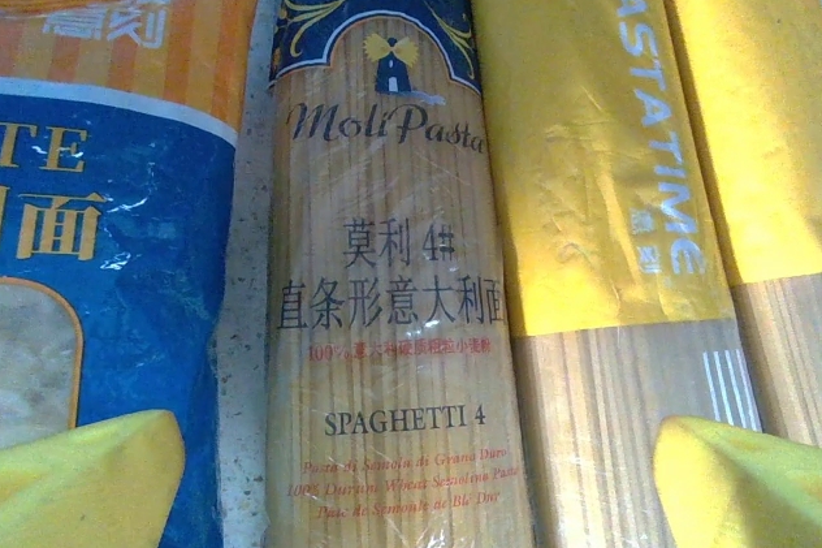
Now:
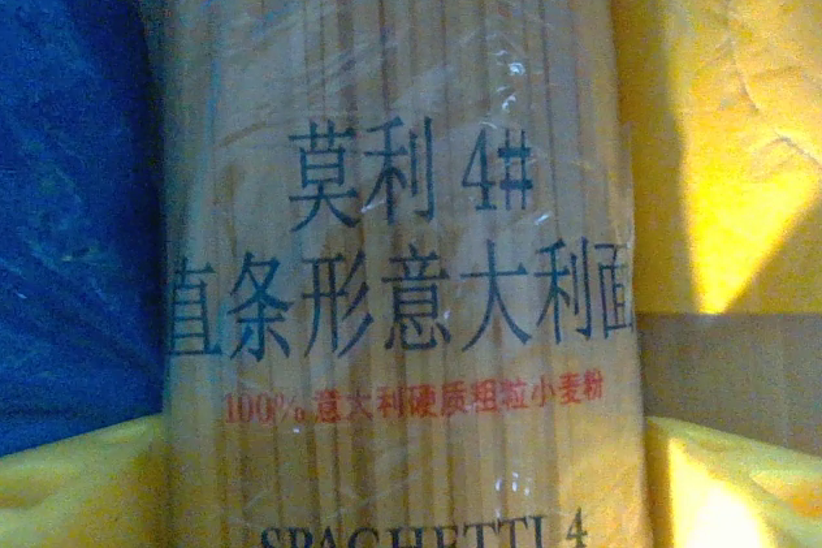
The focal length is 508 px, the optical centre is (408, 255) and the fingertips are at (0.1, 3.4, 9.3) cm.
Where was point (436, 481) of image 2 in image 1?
[411, 386]
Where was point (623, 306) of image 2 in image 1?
[498, 310]
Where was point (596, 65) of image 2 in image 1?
[483, 199]
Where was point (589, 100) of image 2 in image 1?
[480, 214]
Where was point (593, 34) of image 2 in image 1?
[482, 185]
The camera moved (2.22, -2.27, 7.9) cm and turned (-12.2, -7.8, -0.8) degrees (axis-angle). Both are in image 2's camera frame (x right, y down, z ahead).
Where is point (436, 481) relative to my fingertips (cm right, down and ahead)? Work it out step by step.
Same point in image 1: (411, 386)
Lens distortion: small
Corrected for the turn = (411, 386) rotated by (12.2, 7.8, 0.8) degrees = (479, 276)
Shift in y = 276 − 481 = -205 px
Pixels from centre = 276 − 255 = 21 px
Depth = (focal length × move down − pixels from centre × move ahead) / shift = (508 × (-2.27) − 21 × 7.9) / (-205) = (-1153.16 − 165.9) / (-205) = -1319.06 / (-205) = 6.4 cm
Right of the camera = (x − centre x) × depth / focal length = (436 − 408) × 6.4 / 508 = 0.4 cm
Down from the camera = (y − centre y) × depth / focal length = (481 − 255) × 6.4 / 508 = 2.8 cm
Offset = (right, down, depth) − fingertips = (0.4, 2.8, 6.4) − (0.1, 3.4, 9.3) = (0.3, -0.6, -2.9) cm
Would closing now pinch that exact spot? maybe
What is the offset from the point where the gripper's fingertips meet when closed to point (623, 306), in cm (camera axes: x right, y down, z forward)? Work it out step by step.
Same point in image 1: (498, 310)
Lens distortion: small
Corrected for the turn = (498, 310) rotated by (12.2, 7.8, 0.8) degrees = (572, 203)
Shift in y = 203 − 306 = -103 px
Pixels from centre = 203 − 255 = -52 px
Depth = (focal length × move down − pixels from centre × move ahead) / shift = (508 × (-2.27) − (-52) × 7.9) / (-103) = (-1153.16 − (-410.8)) / (-103) = -742.36 / (-103) = 7.2 cm
Right of the camera = (x − centre x) × depth / focal length = (623 − 408) × 7.2 / 508 = 3.0 cm
Down from the camera = (y − centre y) × depth / focal length = (306 − 255) × 7.2 / 508 = 0.7 cm
Offset = (right, down, depth) − fingertips = (3.0, 0.7, 7.2) − (0.1, 3.4, 9.3) = (2.9, -2.7, -2.1) cm
Would closing now pinch that exact spot? no
